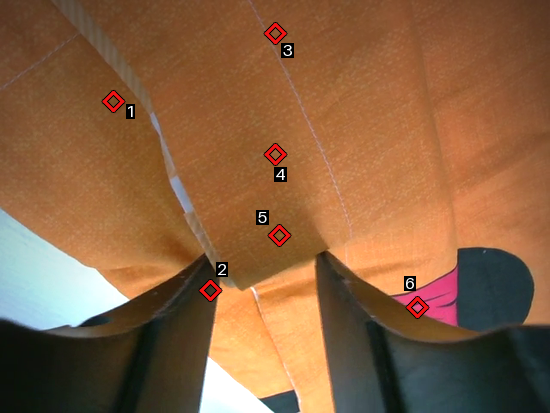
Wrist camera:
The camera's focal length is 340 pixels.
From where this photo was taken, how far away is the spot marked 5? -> About 12.9 cm
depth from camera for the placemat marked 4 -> About 11.8 cm
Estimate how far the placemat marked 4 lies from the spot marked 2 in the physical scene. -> About 5.5 cm
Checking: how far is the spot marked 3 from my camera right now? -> About 10.7 cm
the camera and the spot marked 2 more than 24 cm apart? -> Nope
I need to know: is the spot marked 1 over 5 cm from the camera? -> Yep
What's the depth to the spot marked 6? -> About 20.4 cm
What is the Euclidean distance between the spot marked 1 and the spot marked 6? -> About 19.4 cm
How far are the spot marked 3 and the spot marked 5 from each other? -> About 6.9 cm
